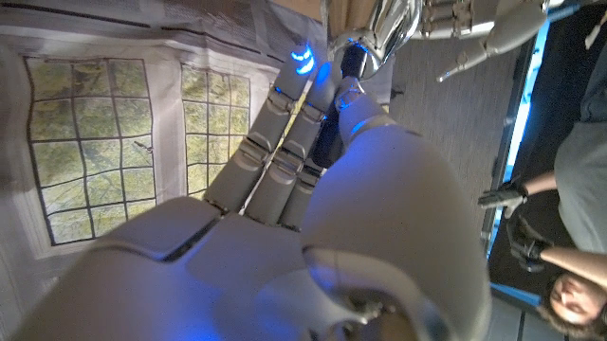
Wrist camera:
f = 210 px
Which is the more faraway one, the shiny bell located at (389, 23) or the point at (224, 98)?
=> The point at (224, 98), I'd say.
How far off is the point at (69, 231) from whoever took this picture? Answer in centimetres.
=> Maybe 40.6 cm.
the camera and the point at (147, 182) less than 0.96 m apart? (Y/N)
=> Y
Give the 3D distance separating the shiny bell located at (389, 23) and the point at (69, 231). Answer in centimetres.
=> Estimated: 60.9 cm.
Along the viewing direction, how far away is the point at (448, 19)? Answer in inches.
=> 12.3 in or so.
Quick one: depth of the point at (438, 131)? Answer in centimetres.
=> Its depth is about 181.0 cm.
